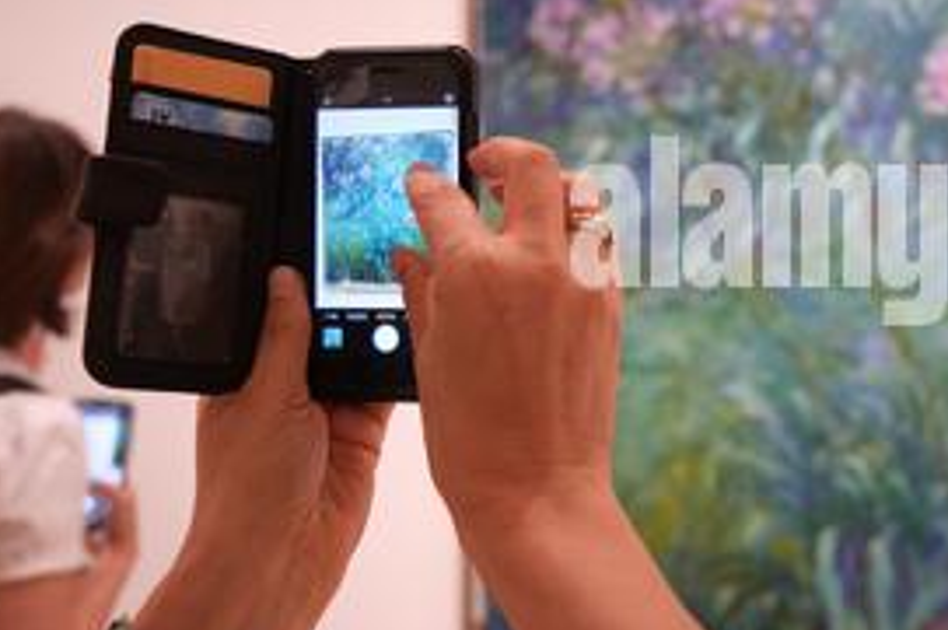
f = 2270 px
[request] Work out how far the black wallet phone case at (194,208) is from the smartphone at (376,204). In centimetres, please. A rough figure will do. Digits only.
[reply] 7
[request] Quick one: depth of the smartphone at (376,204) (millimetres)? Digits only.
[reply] 910
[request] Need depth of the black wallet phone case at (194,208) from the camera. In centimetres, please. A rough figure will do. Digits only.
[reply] 89
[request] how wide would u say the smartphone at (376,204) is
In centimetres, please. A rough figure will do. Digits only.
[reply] 6
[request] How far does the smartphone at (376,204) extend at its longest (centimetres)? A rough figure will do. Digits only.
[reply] 14
